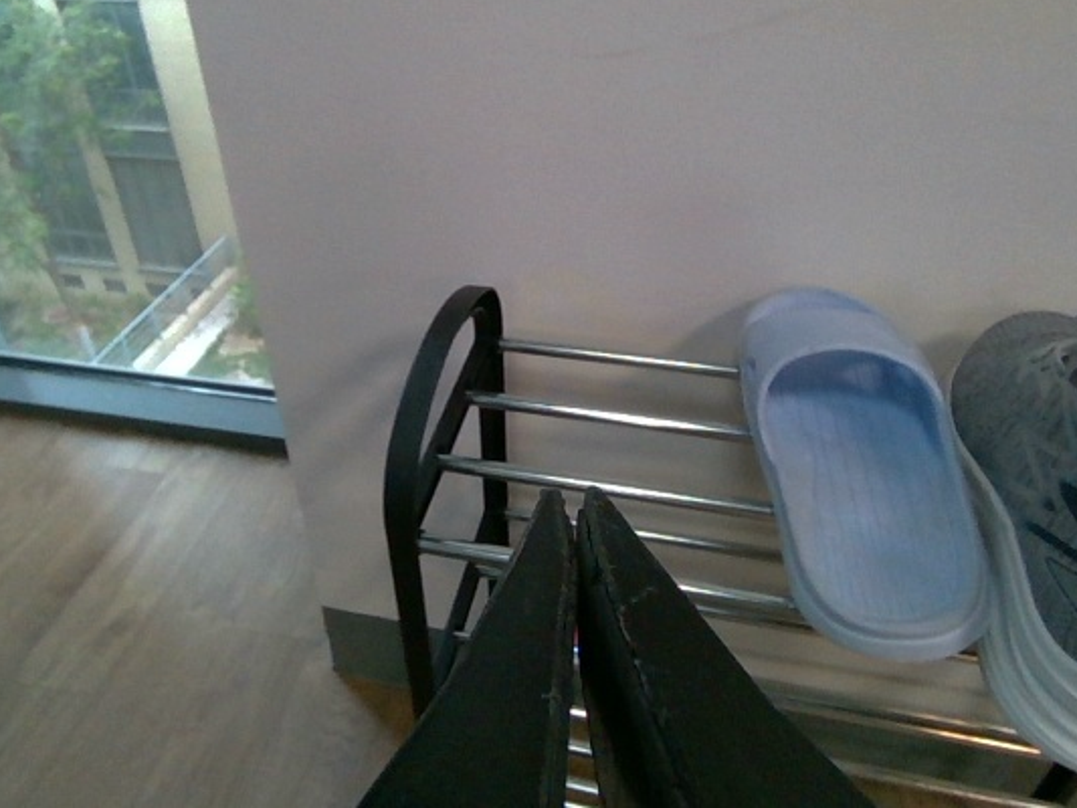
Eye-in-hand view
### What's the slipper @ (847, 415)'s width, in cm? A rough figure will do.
9 centimeters

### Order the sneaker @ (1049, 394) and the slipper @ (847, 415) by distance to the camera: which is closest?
the sneaker

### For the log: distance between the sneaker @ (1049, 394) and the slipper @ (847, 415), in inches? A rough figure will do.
4 inches

